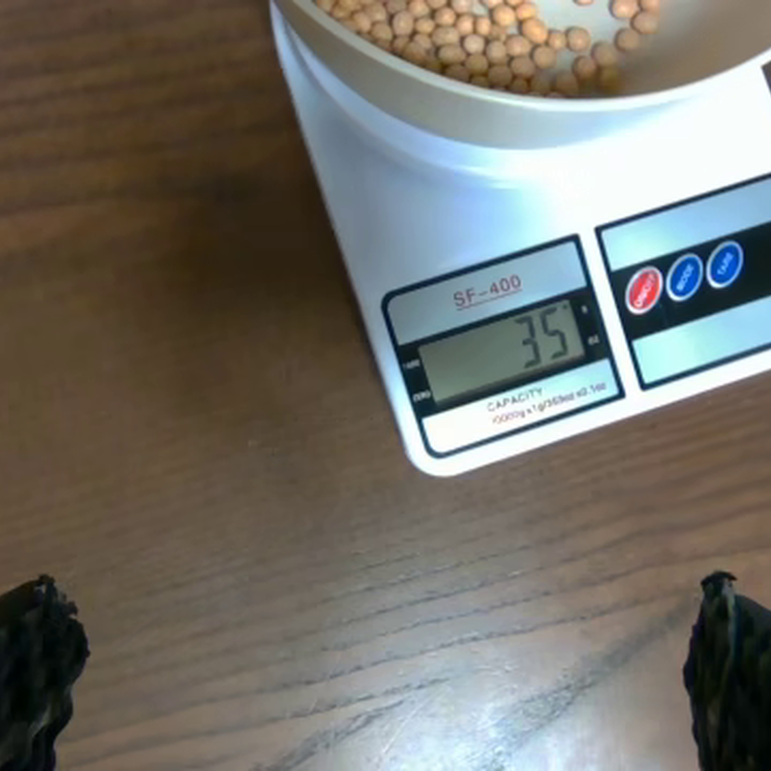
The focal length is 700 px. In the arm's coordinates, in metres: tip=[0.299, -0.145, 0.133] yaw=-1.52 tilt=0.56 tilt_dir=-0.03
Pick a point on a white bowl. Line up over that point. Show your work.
White bowl: at (493, 116)
Going straight down, the gripper lands at: (366, 530)
Offset right in the image ≈ 0.026 m
Offset up in the image ≈ 0.100 m
Image right, in the arm's axes = (cos(yaw), sin(yaw)) = (cos(-1.52), sin(-1.52)) = (0.051, -0.999)
Image up, in the arm's axes = (-sin(yaw), cos(yaw)) = (0.999, 0.051)
Move = offset right × image right + offset up × image up = 0.026 × (0.051, -0.999) + 0.100 × (0.999, 0.051) = (0.101, -0.021) m
New position = tip + move = (0.299, -0.145) + (0.101, -0.021) = (0.400, -0.166) m
Length of the move = √(0.101² + (-0.021)²) = 0.103 m
Lined up to begin with (within 0.02 m)? 0.103 ≥ 0.02, so no
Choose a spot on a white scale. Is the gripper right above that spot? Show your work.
White scale: at (592, 279)
Going straight down, the gripper lands at: (366, 530)
Offset right in the image ≈ 0.071 m
Offset up in the image ≈ 0.081 m
Image right, in the arm's axes = (cos(yaw), sin(yaw)) = (cos(-1.52), sin(-1.52)) = (0.051, -0.999)
Image up, in the arm's axes = (-sin(yaw), cos(yaw)) = (0.999, 0.051)
Move = offset right × image right + offset up × image up = 0.071 × (0.051, -0.999) + 0.081 × (0.999, 0.051) = (0.085, -0.067) m
New position = tip + move = (0.299, -0.145) + (0.085, -0.067) = (0.384, -0.212) m
Length of the move = √(0.085² + (-0.067)²) = 0.108 m
Lined up (within 0.02 m)? 0.108 ≥ 0.02, so no
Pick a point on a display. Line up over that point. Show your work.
Display: at (525, 343)
Going straight down, the gripper lands at: (366, 530)
Offset right in the image ≈ 0.050 m
Offset up in the image ≈ 0.061 m
Image right, in the arm's axes = (cos(yaw), sin(yaw)) = (cos(-1.52), sin(-1.52)) = (0.051, -0.999)
Image up, in the arm's axes = (-sin(yaw), cos(yaw)) = (0.999, 0.051)
Move = offset right × image right + offset up × image up = 0.050 × (0.051, -0.999) + 0.061 × (0.999, 0.051) = (0.063, -0.047) m
New position = tip + move = (0.299, -0.145) + (0.063, -0.047) = (0.362, -0.192) m
Length of the move = √(0.063² + (-0.047)²) = 0.079 m
Lined up to begin with (within 0.02 m)? 0.079 ≥ 0.02, so no
